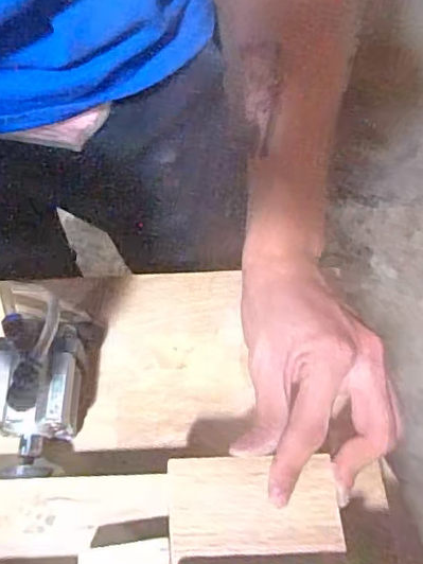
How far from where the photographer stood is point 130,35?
1.161ft

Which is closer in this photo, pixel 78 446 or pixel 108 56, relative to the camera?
pixel 108 56

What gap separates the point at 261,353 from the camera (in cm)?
38.0

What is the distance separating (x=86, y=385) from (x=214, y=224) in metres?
0.160

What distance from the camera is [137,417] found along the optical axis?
17.34 inches

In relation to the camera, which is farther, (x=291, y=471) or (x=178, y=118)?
(x=178, y=118)

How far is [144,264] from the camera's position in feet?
1.595

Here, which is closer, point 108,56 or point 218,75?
point 108,56

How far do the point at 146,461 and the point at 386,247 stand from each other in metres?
1.547

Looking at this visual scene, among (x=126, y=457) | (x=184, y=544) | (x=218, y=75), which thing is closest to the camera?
(x=184, y=544)

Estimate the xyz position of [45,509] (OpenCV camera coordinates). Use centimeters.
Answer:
(-10.2, 13.7, 37.3)

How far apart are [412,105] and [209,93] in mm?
1494

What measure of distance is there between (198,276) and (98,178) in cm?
11.7

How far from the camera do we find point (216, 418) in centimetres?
43.8

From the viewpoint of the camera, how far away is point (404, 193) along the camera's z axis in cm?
182.9

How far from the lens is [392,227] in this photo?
184.3cm

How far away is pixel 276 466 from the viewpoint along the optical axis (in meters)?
0.352

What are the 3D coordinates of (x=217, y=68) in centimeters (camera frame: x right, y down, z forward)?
(0.5, -17.4, 47.0)

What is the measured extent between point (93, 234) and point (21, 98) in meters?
0.150

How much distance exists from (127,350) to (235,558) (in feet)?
0.562

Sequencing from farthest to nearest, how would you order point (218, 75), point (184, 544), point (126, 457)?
1. point (218, 75)
2. point (126, 457)
3. point (184, 544)

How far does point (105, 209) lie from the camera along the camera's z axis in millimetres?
489

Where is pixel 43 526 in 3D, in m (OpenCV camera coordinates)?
(-0.102, 0.146, 0.370)
